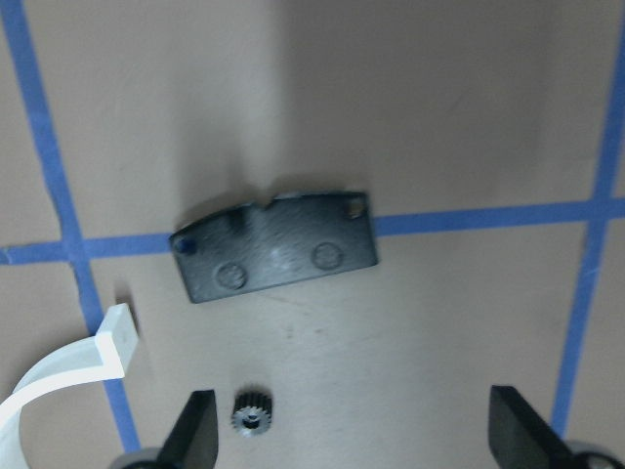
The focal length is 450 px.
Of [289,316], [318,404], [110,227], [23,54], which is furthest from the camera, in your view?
[318,404]

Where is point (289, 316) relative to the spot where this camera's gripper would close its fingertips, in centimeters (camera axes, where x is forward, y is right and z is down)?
(6.6, -2.5, -1.8)

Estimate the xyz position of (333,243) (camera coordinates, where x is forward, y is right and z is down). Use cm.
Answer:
(20.0, 0.8, 0.3)

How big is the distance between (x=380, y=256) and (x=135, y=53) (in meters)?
0.136

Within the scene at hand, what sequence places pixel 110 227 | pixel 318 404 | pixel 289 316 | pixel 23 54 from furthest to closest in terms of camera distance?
pixel 318 404 > pixel 289 316 > pixel 110 227 > pixel 23 54

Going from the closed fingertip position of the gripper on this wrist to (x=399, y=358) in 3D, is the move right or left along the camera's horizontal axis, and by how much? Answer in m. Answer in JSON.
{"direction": "right", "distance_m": 0.032}

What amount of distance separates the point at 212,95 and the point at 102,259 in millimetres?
93

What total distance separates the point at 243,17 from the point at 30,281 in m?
0.156

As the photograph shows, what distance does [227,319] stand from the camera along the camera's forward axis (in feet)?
0.741

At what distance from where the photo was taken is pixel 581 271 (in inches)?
8.73

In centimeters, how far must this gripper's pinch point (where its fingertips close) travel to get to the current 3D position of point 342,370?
8.1

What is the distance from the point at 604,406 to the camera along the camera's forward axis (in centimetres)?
25.6

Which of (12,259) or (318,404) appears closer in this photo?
(12,259)

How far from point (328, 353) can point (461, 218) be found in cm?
9.5

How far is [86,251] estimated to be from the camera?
210 millimetres

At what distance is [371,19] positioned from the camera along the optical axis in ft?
0.579

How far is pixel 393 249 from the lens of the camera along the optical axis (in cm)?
21.4

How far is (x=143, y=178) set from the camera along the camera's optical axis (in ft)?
0.648

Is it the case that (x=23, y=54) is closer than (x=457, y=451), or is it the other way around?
(x=23, y=54)

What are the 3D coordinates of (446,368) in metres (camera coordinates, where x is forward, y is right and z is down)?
(0.241, 0.070, 0.071)

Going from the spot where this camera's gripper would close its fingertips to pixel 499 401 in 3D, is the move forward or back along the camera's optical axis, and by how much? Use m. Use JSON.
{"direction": "back", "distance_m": 0.023}

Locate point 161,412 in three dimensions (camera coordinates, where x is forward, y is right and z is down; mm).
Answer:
(246, -83, 96)

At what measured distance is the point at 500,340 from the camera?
23.6cm

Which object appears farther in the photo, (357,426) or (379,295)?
(357,426)

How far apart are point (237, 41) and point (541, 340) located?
0.207 meters

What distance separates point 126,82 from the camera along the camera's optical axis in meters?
0.182

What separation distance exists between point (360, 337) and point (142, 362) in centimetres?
11.3
